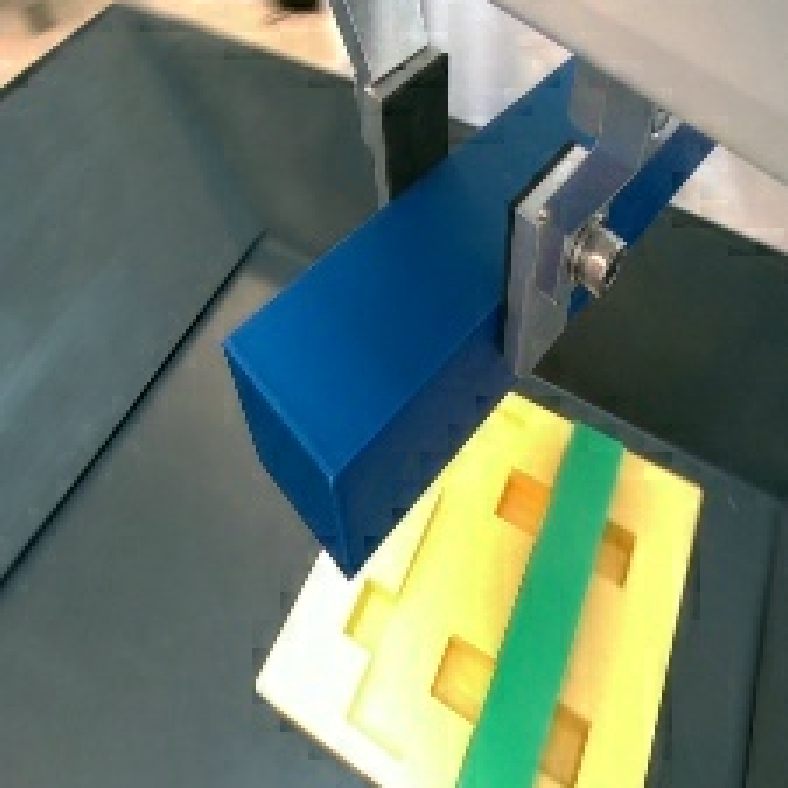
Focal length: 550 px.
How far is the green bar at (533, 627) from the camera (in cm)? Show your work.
True size ~ 3.9 cm
Opposite edges: (509, 621), (573, 639)
Apparent size = sqrt((573 - 509)**2 + (639 - 621)**2) = 66 px
Depth = focal length * true size / apparent size = 550 * 3.9 / 66 = 32.5 cm
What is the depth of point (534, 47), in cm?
50.9
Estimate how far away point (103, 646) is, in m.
0.406
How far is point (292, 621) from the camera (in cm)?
35.8
